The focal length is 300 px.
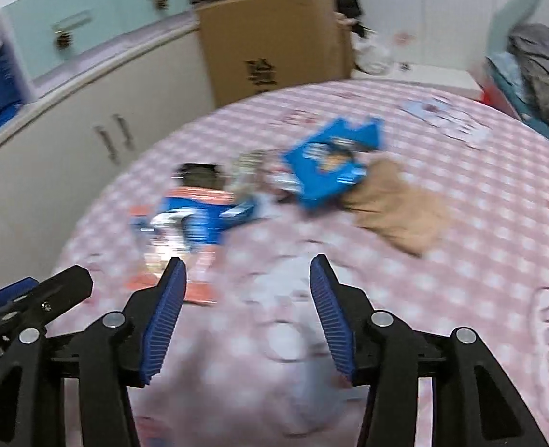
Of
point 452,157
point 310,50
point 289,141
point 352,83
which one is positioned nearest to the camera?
point 452,157

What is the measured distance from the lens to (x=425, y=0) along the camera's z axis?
1.036 metres

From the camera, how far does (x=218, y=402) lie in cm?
14.1

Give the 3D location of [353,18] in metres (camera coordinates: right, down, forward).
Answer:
(0.400, -0.948, 1.132)

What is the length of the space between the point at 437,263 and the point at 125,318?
0.187m

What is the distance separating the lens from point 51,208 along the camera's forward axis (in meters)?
0.588

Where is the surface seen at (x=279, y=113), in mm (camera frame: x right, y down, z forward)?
(8, -140, 364)

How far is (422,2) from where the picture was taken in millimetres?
1051

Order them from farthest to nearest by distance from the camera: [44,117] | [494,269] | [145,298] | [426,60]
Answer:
[426,60] > [44,117] > [494,269] > [145,298]

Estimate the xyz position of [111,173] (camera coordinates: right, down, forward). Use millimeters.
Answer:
(-461, -134, 749)

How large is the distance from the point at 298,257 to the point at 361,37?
1.369 metres

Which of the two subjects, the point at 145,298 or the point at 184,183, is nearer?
the point at 145,298

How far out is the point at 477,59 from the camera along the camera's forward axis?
113.5 cm

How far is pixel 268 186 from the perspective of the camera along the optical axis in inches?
9.54

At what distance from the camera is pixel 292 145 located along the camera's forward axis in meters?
0.306

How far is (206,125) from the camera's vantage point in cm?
37.4

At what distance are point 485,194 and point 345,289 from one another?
8.02 inches

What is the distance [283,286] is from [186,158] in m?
0.201

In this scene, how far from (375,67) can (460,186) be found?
125.2cm

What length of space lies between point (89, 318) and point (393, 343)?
20.5 centimetres

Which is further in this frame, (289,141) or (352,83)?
(352,83)

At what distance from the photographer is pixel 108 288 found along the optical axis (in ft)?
0.668

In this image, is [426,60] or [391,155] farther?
[426,60]
